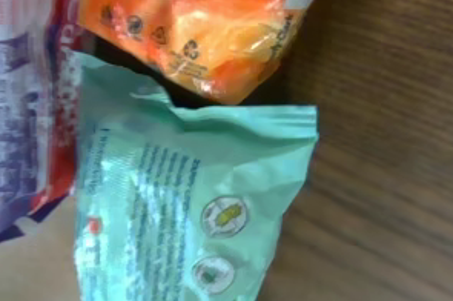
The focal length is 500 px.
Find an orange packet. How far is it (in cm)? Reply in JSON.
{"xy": [200, 9], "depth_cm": 11.6}
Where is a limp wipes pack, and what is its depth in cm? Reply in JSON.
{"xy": [192, 174], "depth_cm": 12.7}
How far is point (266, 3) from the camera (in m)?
0.109
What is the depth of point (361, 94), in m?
0.131
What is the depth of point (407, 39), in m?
0.119
